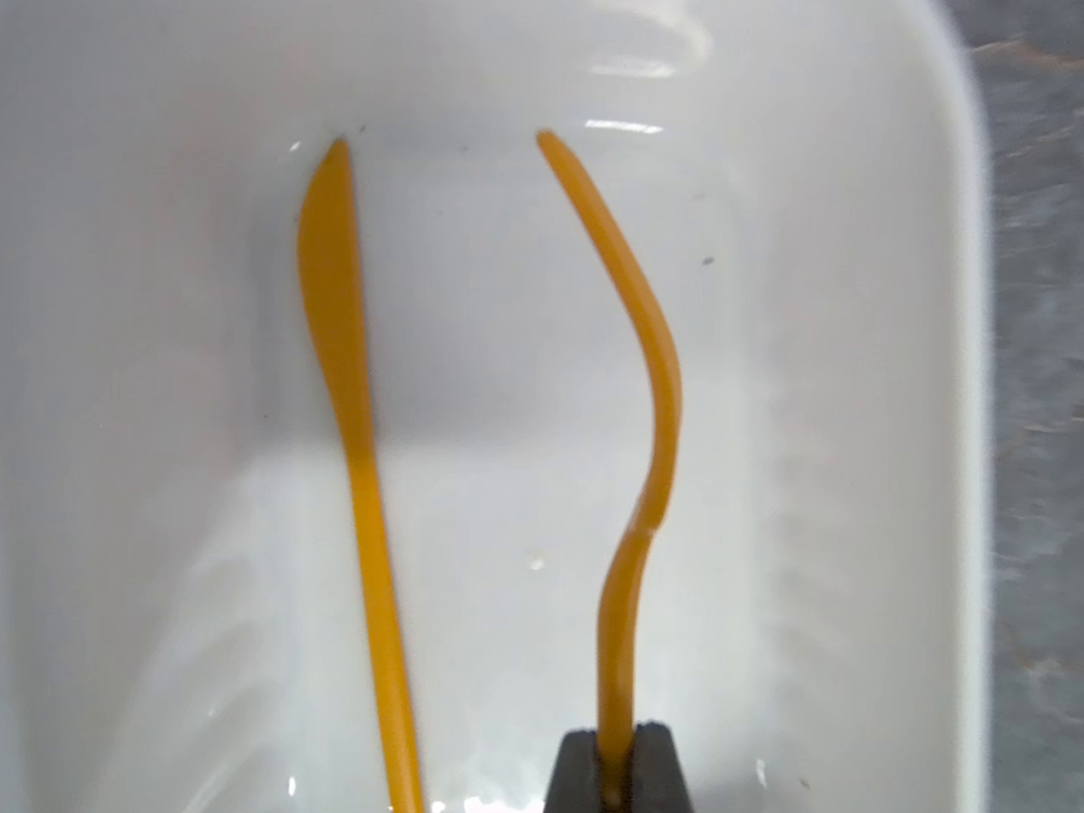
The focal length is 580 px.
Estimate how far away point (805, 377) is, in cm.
14.4
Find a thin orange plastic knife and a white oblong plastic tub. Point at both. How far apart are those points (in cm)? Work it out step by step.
Thin orange plastic knife: at (327, 233), depth ≈ 14.3 cm
White oblong plastic tub: at (150, 76), depth ≈ 10.1 cm
Gap in the image plane ≈ 1.6 cm
Depth gap = 14.3 - 10.1 = 4.2 cm
Total distance = √(gap in the image plane² + depth gap²) = √(1.6² + 4.2²) = 4.5 cm
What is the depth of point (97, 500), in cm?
9.9
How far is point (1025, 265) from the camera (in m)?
0.181
